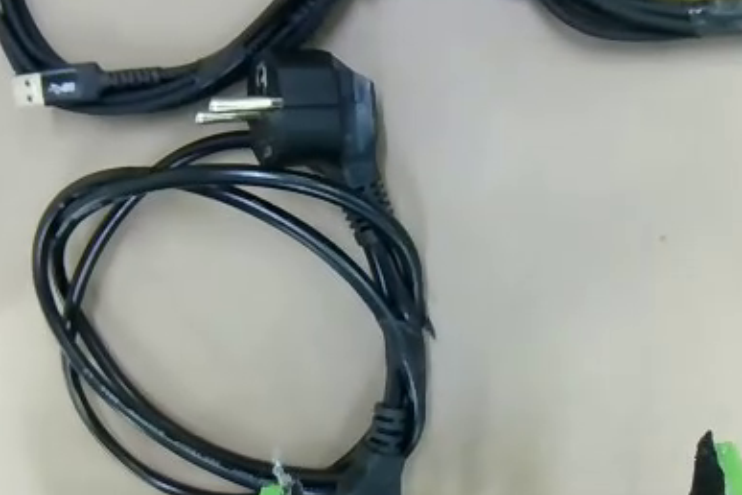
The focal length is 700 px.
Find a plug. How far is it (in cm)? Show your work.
Pixel: (307, 106)
Opposite edges: (283, 167), (317, 50)
Span in pixels = √((317 − 283)² + (167 − 50)²) = 122 px
Real span ≈ 3.7 cm
Distance = focal length × real span / span in pixels = 700 × 3.7 / 122 = 21.2 cm
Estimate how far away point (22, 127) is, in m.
0.249
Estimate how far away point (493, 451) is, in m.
0.264
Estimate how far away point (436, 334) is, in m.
0.251
